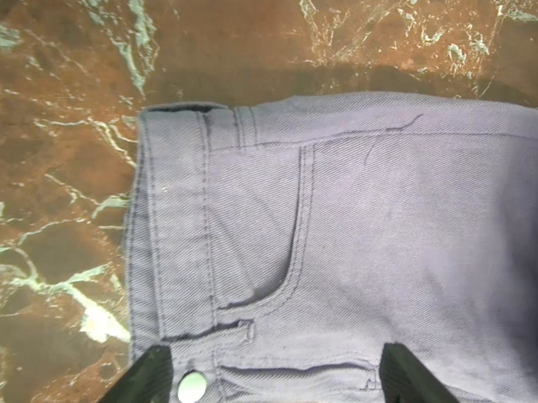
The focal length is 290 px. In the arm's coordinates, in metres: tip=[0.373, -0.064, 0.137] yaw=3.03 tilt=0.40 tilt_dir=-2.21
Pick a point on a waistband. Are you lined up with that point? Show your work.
Waistband: pixel (169, 224)
Spot straight below the gripper: (244, 254)
Offset right in the picture ≈ -0.045 m
Offset up in the picture ≈ 0.020 m
Picture right, in the arm's axes = (cos(yaw), sin(yaw)) = (cos(3.03), sin(3.03)) = (-0.994, 0.111)
Picture up, in the arm's axes = (-sin(yaw), cos(yaw)) = (-0.111, -0.994)
Move = offset right × picture right + offset up × picture up = -0.045 × (-0.994, 0.111) + 0.020 × (-0.111, -0.994) = (0.043, -0.025) m
Goal = tip + move = (0.373, -0.064) + (0.043, -0.025) = (0.416, -0.089) m
Distance to move = √(0.043² + (-0.025)²) = 0.050 m
Lined up (within 0.02 m)? 0.050 ≥ 0.02, so no
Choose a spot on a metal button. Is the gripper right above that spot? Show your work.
Metal button: pixel (191, 386)
Spot straight below the gripper: (244, 254)
Offset right in the picture ≈ -0.035 m
Offset up in the picture ≈ -0.079 m
Picture right, in the arm's axes = (cos(yaw), sin(yaw)) = (cos(3.03), sin(3.03)) = (-0.994, 0.111)
Picture up, in the arm's axes = (-sin(yaw), cos(yaw)) = (-0.111, -0.994)
Move = offset right × picture right + offset up × picture up = -0.035 × (-0.994, 0.111) + (-0.079) × (-0.111, -0.994) = (0.044, 0.075) m
Goal = tip + move = (0.373, -0.064) + (0.044, 0.075) = (0.417, 0.011) m
Distance to move = √(0.044² + 0.075²) = 0.087 m
Lined up (within 0.02 m)? 0.087 ≥ 0.02, so no
